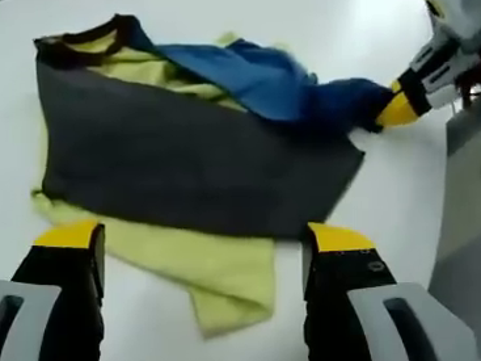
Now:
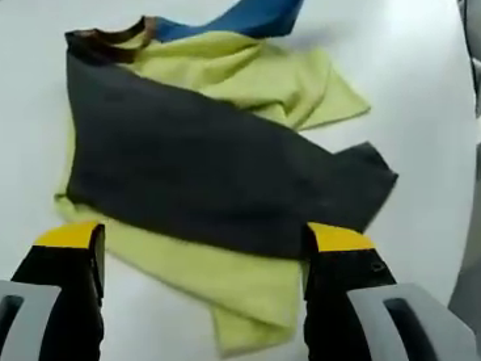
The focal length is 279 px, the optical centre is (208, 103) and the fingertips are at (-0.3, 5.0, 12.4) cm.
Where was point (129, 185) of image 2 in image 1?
[102, 178]
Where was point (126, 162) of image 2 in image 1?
[98, 156]
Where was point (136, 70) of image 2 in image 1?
[105, 71]
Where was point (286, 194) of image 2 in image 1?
[255, 177]
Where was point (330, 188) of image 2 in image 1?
[298, 168]
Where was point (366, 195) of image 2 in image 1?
[334, 173]
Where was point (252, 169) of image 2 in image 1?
[219, 155]
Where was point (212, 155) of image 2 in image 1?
[181, 144]
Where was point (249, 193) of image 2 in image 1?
[220, 179]
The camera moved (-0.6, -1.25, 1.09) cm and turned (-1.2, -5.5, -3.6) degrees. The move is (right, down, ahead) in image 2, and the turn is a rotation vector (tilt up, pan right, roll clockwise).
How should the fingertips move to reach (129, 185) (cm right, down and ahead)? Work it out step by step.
In image 1: (102, 178)
Lens distortion: large, but it has little effect on this depth
With the camera's turn undone = (102, 178) rotated by (1.2, 5.5, 3.6) degrees = (128, 164)
Parallax in y = 164 - 185 = -21 px
Pixels from centre = 164 - 103 = 61 px
Depth = (focal length · move down - pixels from centre · move ahead) / parallax = (279 · (-1.25) - 61 · 1.09) / (-21) = (-348.75 - 66.49) / (-21) = -415.24 / (-21) = 19.8 cm
Right of the camera ≈ -6.0 cm
Down from the camera ≈ 6.2 cm
From the fingertips = (right, down, depth) - fingertips = (-6.0, 6.2, 19.8) - (-0.3, 5.0, 12.4) = (-5.7, 1.2, 7.4) cm
Between the fingers? no
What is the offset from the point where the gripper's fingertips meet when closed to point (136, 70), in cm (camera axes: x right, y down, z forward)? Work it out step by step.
In image 1: (105, 71)
Lens distortion: small
With the camera's turn undone = (105, 71) rotated by (1.2, 5.5, 3.6) degrees = (137, 61)
Parallax in y = 61 - 70 = -9 px, too small to triangulate
Estimated depth ≈ 31.7 cm
Right of the camera ≈ -8.4 cm
Down from the camera ≈ -3.9 cm
From the fingertips = (right, down, depth) - fingertips = (-8.4, -3.9, 31.7) - (-0.3, 5.0, 12.4) = (-8.1, -8.9, 19.3) cm
Between the fingers? no
